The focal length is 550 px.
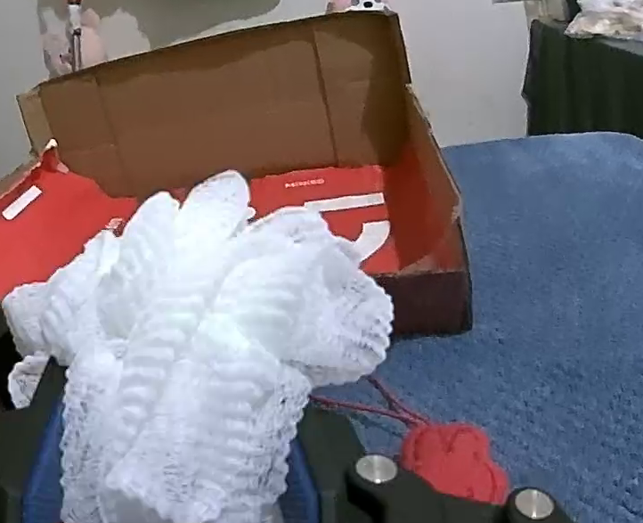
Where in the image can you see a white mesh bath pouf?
(202,323)

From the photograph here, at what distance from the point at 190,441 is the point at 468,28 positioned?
1.364 metres

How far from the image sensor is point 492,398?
22.7 centimetres

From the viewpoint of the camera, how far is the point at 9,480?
67mm

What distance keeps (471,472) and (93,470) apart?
0.120 meters

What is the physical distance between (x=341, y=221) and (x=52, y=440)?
0.332 metres

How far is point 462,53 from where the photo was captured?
4.185ft

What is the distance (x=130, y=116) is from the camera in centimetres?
48.5

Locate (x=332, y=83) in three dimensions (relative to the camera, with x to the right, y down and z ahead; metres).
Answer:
(0.014, -0.154, 0.462)

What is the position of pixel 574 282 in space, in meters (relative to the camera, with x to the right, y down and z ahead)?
(0.149, 0.014, 0.292)

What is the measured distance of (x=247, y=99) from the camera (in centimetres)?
47.4

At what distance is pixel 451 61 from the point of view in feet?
4.223

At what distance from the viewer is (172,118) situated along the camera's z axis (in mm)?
485

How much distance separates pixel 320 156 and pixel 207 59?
0.135 m

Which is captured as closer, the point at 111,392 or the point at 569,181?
the point at 111,392

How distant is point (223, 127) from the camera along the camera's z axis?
0.488 metres

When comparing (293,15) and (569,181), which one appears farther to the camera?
(293,15)

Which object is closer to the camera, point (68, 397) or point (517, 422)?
point (68, 397)
